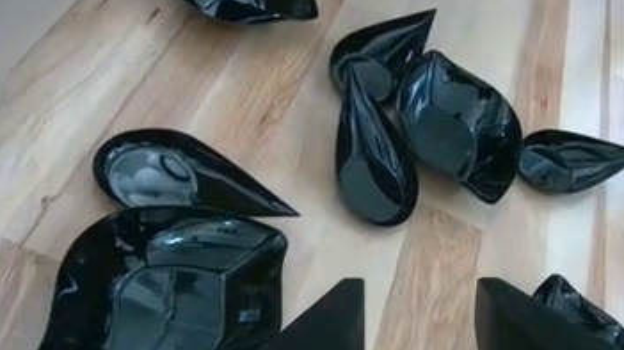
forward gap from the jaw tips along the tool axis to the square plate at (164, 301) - 0.11 metres.
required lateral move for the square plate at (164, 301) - Left.
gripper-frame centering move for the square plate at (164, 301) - 0.09 metres left, 0.06 metres down.
